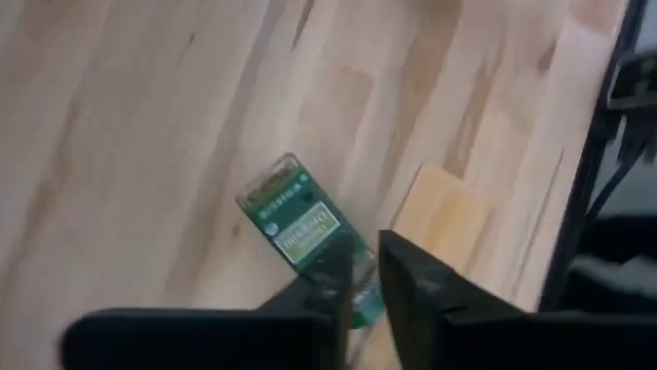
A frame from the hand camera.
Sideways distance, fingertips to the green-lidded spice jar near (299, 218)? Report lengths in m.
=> left by 0.028
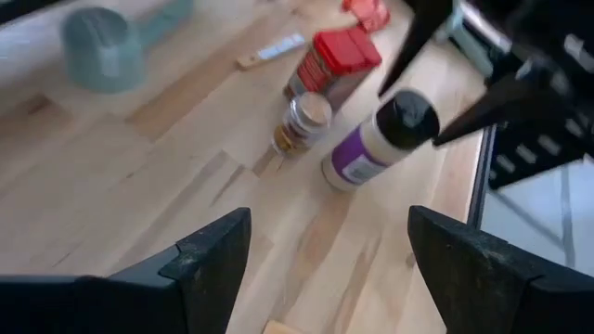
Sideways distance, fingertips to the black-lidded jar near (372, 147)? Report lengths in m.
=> right by 0.048
